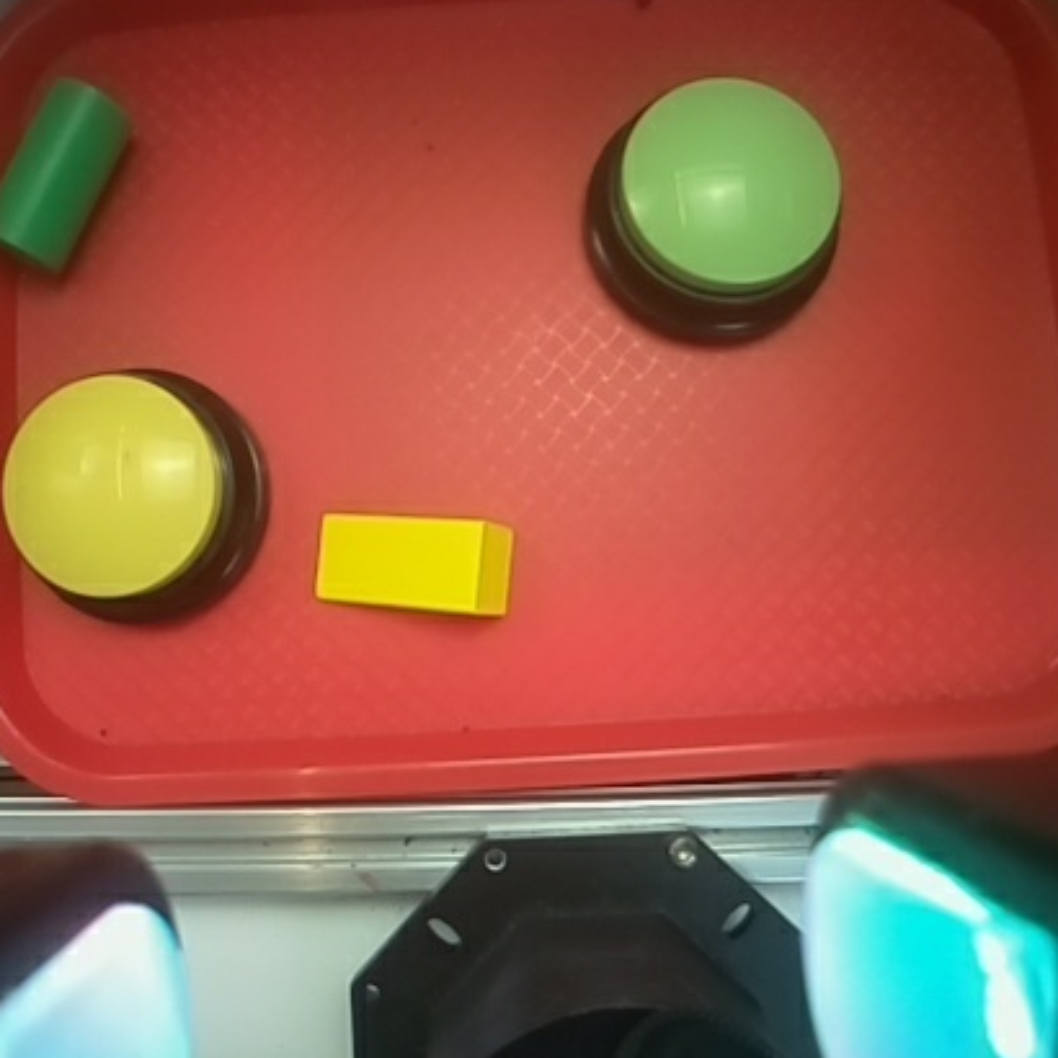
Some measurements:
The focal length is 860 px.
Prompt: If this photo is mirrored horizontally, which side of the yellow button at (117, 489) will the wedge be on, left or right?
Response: Left

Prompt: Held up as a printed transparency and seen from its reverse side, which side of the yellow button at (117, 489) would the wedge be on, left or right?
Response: Left

